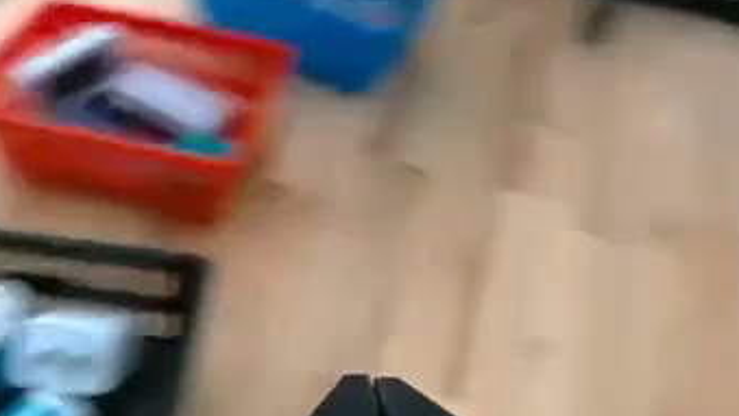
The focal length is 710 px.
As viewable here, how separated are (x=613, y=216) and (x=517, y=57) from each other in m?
0.206

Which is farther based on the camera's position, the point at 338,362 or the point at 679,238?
the point at 679,238

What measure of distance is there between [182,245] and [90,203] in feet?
0.214

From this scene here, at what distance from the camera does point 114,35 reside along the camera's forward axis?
0.460m

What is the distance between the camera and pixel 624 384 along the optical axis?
0.389 meters

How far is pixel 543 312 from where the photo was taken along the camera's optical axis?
0.422 meters

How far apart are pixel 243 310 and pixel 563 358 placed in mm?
179

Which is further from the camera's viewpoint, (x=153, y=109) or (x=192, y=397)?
(x=153, y=109)

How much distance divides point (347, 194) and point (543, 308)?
14.4 centimetres

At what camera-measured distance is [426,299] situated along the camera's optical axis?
411 mm

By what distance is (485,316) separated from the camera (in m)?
0.409

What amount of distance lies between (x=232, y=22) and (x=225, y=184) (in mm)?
183

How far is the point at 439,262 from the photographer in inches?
17.28

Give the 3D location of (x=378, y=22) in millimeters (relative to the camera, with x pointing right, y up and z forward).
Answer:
(5, 127, 505)

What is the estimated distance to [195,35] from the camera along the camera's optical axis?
47.5 centimetres

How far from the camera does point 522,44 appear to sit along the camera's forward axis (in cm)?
67.5

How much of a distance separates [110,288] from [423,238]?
0.649 feet

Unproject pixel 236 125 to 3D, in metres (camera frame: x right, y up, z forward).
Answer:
(-0.087, 0.053, 0.460)

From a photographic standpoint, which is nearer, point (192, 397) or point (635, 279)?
point (192, 397)

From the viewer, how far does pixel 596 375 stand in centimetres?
39.1

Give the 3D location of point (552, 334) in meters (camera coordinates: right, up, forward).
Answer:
(0.104, -0.073, 0.409)
